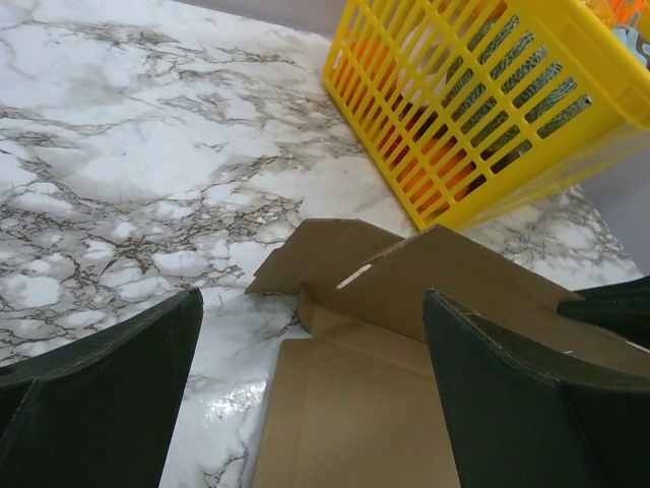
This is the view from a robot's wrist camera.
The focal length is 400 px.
Should the yellow basket @ column 483, row 106 be slid right or left to be centred horizontally, assuming the camera doesn't move?
Answer: Left.
in this photo, which way does the yellow basket @ column 483, row 106 have to slide to end up at the box @ column 355, row 419: right or left?
Answer: Left.
On screen, is the box @ column 355, row 419 positioned down or up compared with the yellow basket @ column 483, row 106?
Answer: Down.
